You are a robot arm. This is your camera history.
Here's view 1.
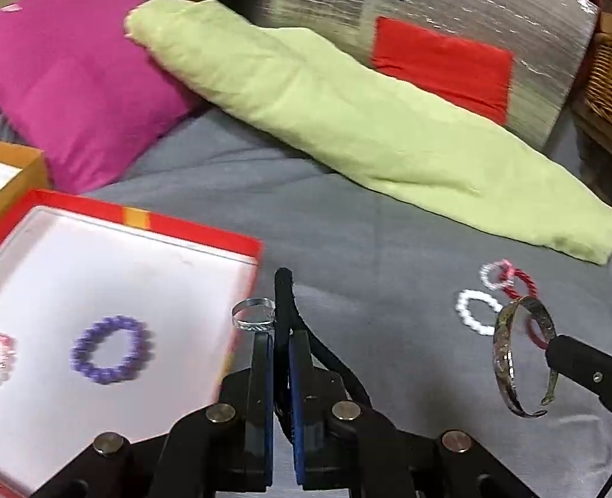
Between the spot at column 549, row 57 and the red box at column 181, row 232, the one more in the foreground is the red box at column 181, row 232.
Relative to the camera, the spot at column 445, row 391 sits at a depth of 11 inches.
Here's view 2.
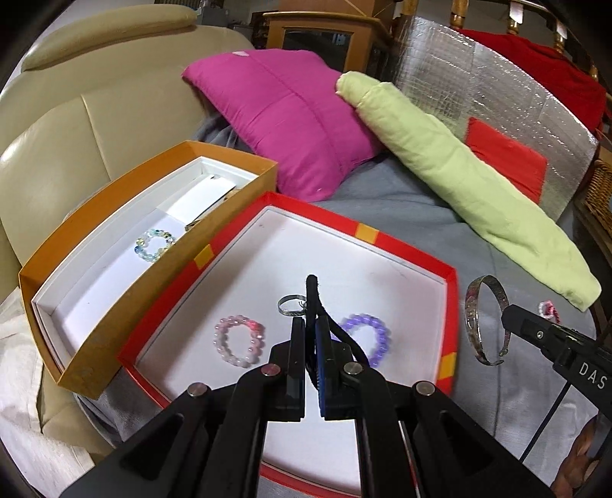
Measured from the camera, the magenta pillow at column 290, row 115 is 13 inches away.
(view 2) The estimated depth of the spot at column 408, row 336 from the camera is 8 inches.
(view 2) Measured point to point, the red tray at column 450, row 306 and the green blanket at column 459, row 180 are 10 inches apart.
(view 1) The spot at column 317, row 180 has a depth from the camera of 19 inches.
